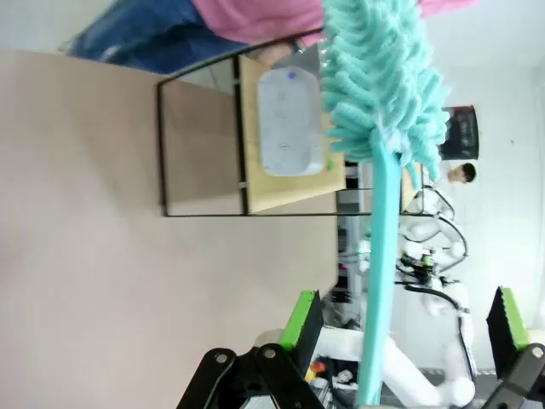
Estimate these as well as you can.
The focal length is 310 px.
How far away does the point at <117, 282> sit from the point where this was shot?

Roughly 43.4 centimetres.

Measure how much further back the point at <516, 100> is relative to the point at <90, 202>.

Roughly 175.7 centimetres.

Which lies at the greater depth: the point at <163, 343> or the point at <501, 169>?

The point at <501, 169>.

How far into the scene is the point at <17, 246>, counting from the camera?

Roughly 25.8 centimetres.

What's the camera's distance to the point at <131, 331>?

Roughly 45.0 centimetres.

